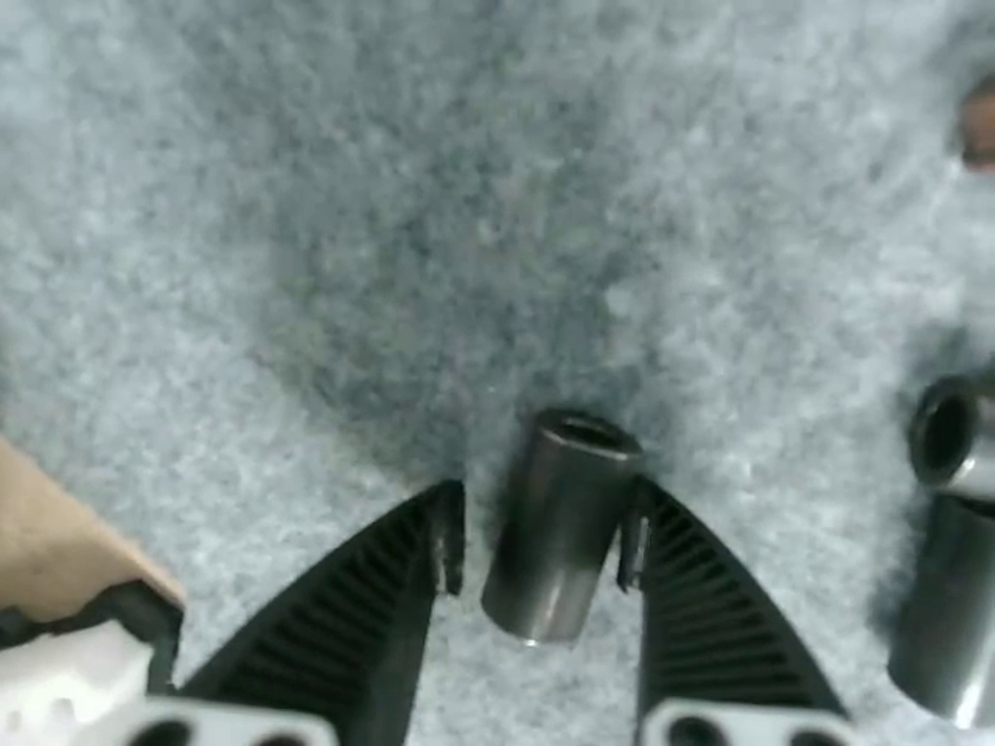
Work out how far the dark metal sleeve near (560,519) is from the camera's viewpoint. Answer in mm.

108 millimeters

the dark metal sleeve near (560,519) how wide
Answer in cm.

1.8 centimeters

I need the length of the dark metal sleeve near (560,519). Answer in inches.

1.5 inches

